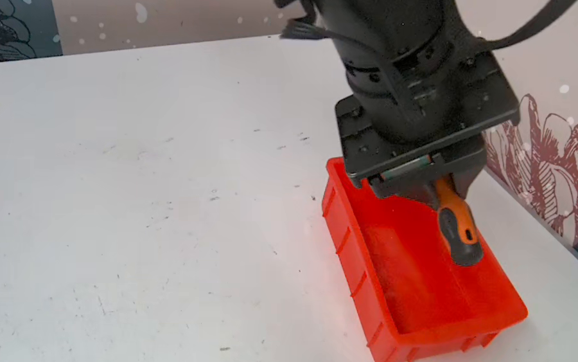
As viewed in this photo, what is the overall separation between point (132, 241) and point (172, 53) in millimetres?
319

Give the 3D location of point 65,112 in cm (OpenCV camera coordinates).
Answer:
(-25.0, -7.1, 51.6)

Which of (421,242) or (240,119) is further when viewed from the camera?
(240,119)

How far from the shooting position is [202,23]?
72.8cm

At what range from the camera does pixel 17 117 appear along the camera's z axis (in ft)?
1.628

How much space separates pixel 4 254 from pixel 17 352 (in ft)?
0.295

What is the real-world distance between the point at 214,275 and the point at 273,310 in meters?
0.062

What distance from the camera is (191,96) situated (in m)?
0.577

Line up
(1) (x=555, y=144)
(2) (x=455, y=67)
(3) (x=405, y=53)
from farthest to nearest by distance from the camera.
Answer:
(1) (x=555, y=144) > (2) (x=455, y=67) > (3) (x=405, y=53)

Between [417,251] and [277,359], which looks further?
[417,251]

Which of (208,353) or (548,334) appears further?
(548,334)

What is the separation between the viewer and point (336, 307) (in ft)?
1.294

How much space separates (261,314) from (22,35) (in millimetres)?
495

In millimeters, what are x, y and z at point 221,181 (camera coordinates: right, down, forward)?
(-71, 2, 482)

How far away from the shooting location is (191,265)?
1.317 feet

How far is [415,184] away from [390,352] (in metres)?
0.149

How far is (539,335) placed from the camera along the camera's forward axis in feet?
1.338

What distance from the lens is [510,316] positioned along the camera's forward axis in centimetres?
34.3

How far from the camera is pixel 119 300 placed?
0.367 metres

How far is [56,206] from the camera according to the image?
42.4 centimetres

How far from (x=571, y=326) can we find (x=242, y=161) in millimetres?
392

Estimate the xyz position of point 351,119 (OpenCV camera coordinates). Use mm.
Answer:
(42, -36, 282)

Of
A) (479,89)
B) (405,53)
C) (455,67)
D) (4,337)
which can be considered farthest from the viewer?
(4,337)
